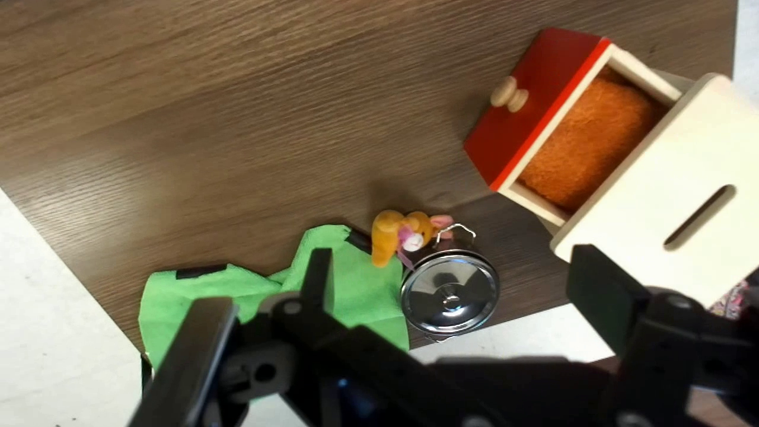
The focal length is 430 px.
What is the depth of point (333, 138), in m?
0.374
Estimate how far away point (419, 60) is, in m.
0.346
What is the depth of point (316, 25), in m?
0.329
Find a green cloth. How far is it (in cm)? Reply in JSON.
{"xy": [367, 285], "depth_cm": 44.1}
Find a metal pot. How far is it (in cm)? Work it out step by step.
Location: (452, 285)
Opposite edges: (403, 309), (489, 263)
Size in the image = sqrt((489 - 403)^2 + (309 - 263)^2) = 98 px
True size: about 9.2 cm
Depth = focal length * true size / size in the image = 430 * 9.2 / 98 = 40.4 cm
